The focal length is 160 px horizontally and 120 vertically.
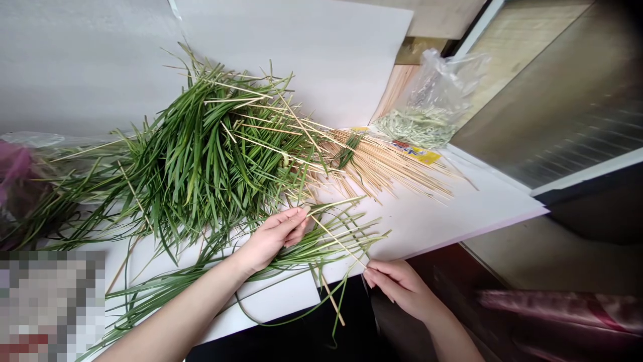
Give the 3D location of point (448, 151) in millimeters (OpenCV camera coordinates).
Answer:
(439, -140, 527)

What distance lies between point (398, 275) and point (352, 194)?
0.21 m

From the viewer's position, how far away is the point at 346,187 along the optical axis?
39.4 centimetres

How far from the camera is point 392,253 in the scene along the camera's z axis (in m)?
0.28

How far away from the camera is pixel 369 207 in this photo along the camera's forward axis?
35.1 cm

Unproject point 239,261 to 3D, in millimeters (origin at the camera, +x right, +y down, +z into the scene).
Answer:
(-90, 124, 192)

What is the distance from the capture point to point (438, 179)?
1.381ft

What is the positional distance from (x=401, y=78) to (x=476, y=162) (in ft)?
1.38

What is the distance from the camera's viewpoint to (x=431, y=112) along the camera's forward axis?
0.45 meters

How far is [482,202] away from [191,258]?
24.14 inches

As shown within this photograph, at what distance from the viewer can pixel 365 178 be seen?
0.42m

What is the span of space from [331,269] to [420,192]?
30.4 centimetres

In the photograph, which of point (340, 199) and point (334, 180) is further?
point (334, 180)

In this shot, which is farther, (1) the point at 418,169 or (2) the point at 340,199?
(1) the point at 418,169

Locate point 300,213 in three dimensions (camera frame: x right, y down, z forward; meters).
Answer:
(-0.021, 0.057, 0.233)

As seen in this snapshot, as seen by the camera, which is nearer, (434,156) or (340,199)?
(340,199)

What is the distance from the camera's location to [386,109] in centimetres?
60.5

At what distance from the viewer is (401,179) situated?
418 millimetres

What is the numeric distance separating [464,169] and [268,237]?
1.876 feet

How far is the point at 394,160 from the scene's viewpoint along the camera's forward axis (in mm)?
463

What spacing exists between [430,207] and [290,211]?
12.53 inches
